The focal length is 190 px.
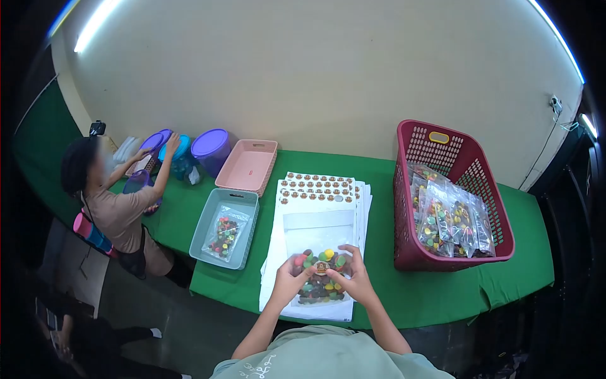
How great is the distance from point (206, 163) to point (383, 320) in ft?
3.67

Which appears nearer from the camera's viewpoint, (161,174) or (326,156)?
(161,174)

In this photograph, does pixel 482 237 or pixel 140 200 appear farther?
pixel 140 200

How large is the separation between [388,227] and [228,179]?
2.522 feet

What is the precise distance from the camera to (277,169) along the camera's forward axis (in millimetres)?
940

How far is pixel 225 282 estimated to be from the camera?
2.006ft

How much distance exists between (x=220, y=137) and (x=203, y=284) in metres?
0.68

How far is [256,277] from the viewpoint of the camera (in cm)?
63.5

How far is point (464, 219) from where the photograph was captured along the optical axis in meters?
0.43

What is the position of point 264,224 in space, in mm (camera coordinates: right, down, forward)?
(-169, 130, 763)

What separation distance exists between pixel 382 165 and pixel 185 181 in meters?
1.03

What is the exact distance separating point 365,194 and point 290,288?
0.60 m

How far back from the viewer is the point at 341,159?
93.0 centimetres

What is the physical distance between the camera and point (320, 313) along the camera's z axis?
55.0cm

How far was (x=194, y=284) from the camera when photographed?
612 millimetres

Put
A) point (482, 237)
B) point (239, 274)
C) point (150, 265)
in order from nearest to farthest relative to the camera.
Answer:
1. point (482, 237)
2. point (239, 274)
3. point (150, 265)

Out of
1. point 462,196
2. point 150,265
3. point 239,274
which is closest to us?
point 462,196

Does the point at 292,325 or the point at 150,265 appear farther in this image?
the point at 150,265

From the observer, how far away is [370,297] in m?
0.33

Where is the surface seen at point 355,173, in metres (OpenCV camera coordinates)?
(0.235, -0.092, 0.910)

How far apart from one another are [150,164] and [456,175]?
6.040ft

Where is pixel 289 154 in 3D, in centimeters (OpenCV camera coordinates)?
(-8.4, -19.2, 96.9)

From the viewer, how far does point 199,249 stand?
0.67 m
